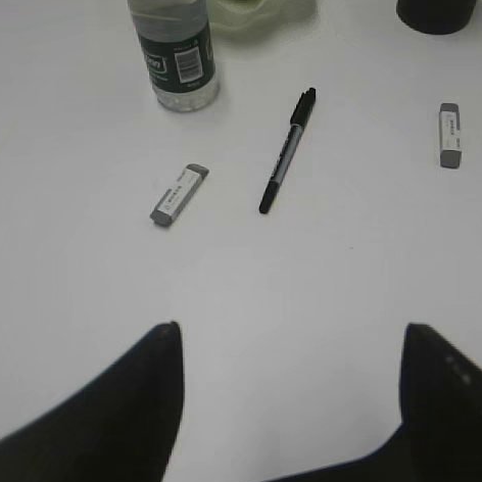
gap fingertips the pen @ (307, 99):
360mm.
alignment offset from the tool axis to the small grey-and-white block eraser @ (448, 115):
142mm right and 3mm up.
